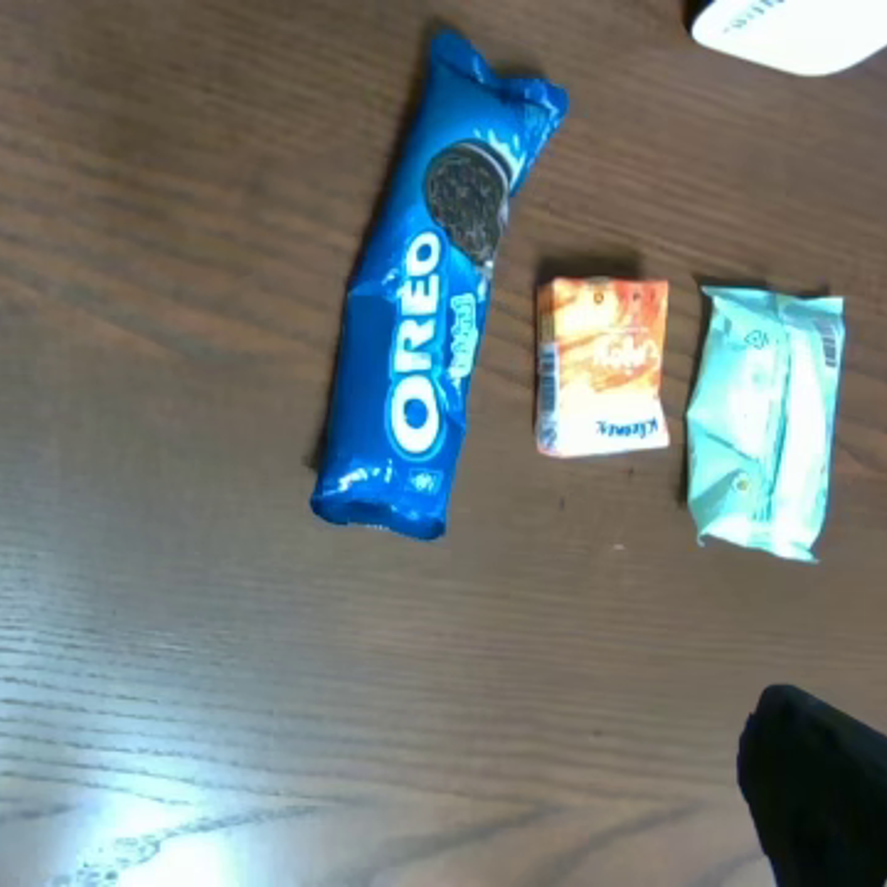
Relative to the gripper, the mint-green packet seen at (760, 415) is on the right.
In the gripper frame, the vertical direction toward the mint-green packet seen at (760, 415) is down.
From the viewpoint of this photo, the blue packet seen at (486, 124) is 30.8 cm away.
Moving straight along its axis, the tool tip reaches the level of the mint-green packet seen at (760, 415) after 25.9 cm.
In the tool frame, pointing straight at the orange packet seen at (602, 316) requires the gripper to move down.
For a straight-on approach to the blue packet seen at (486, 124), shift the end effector 4.9 cm right and 4.8 cm up.
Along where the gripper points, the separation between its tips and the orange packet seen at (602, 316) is 25.0 cm.
